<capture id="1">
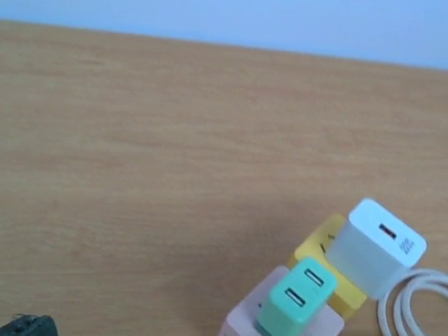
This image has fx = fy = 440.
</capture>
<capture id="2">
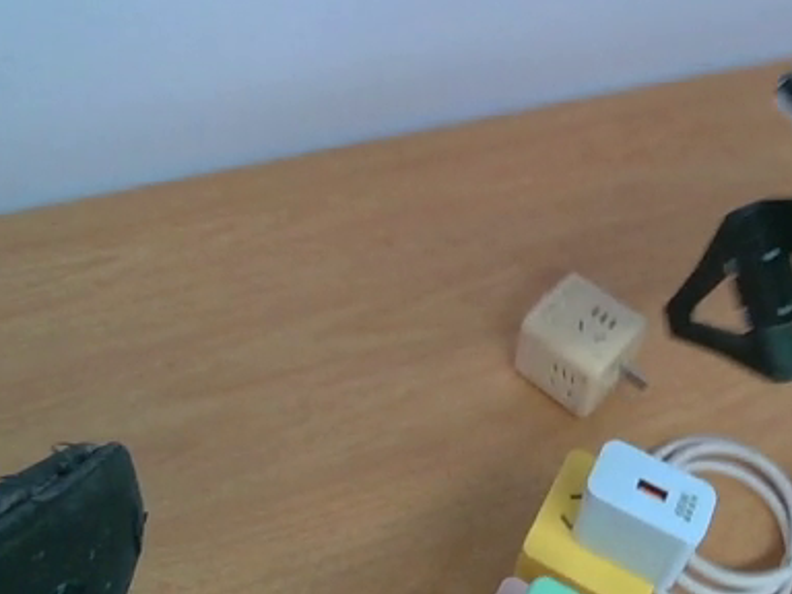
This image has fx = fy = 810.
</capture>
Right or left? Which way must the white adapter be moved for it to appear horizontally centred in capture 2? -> left
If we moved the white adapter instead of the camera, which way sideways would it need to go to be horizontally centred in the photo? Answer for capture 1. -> left
